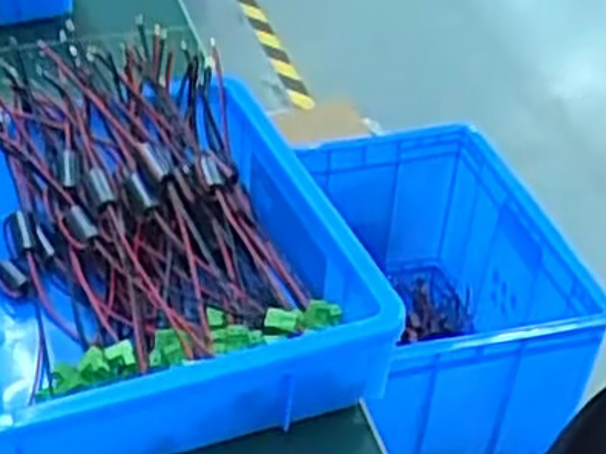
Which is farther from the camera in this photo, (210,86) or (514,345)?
(514,345)

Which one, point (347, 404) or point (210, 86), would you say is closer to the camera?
point (347, 404)

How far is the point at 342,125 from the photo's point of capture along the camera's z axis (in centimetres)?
143.5

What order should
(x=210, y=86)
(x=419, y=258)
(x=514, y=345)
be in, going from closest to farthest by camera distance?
(x=210, y=86), (x=514, y=345), (x=419, y=258)

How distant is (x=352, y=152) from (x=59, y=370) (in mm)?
734

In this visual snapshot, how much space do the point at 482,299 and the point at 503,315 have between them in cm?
5.2

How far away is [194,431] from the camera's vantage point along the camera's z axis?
55.4 centimetres

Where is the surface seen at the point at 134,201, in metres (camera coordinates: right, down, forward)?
(-0.105, -0.015, 0.648)

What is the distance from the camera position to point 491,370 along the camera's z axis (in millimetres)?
1071

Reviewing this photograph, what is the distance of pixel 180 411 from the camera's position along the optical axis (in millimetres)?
532

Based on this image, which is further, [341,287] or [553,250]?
[553,250]

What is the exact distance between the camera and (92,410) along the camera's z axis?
502 mm

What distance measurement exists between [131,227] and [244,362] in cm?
15.9

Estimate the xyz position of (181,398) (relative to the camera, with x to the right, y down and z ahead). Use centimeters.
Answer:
(-6.1, 8.7, 52.3)

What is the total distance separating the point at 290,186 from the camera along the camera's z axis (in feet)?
2.056

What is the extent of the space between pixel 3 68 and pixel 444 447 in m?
0.663

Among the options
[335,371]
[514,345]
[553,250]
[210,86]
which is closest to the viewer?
[335,371]

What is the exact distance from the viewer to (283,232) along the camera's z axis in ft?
2.108

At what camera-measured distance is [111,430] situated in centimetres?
52.0

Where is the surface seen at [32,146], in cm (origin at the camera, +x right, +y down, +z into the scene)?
(-17.3, -5.2, 66.8)

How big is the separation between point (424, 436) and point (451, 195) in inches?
14.20

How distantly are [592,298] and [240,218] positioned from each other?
55.0 cm

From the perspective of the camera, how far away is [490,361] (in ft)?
3.487
